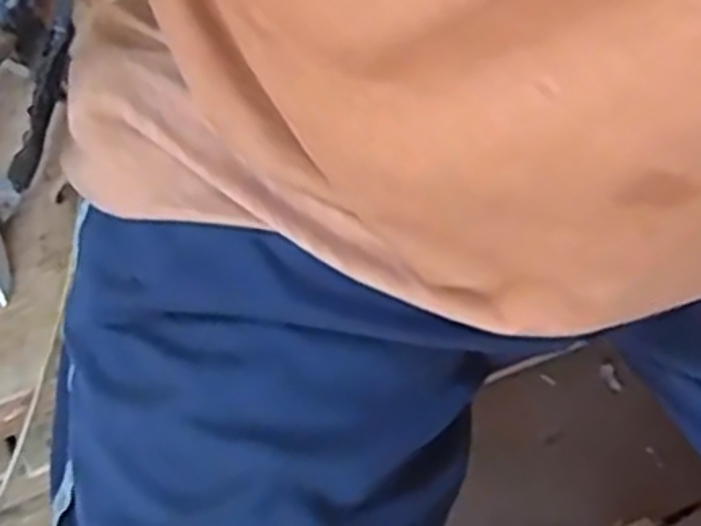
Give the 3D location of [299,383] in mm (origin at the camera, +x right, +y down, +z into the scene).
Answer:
(-21, 46, 378)

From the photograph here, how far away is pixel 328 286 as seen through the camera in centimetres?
37.5

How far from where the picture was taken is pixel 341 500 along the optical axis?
15.20 inches

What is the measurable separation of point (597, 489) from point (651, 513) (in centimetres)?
4.1

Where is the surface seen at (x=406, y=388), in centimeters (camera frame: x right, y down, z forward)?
(2.1, 5.1, 41.1)

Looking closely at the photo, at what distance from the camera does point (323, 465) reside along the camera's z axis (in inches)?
14.93

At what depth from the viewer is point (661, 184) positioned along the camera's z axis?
0.28 metres

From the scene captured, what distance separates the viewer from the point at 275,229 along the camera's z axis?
365 mm

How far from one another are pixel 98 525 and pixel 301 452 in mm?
83

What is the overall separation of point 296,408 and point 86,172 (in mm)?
126

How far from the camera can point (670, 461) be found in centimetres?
83.4

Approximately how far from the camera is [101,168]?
1.247 feet

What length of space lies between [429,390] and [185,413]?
0.11m

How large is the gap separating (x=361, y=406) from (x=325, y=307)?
0.151 ft

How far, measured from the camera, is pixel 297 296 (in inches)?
14.65

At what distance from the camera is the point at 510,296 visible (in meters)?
0.36

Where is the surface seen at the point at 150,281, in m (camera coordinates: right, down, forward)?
(-0.078, 0.007, 0.371)
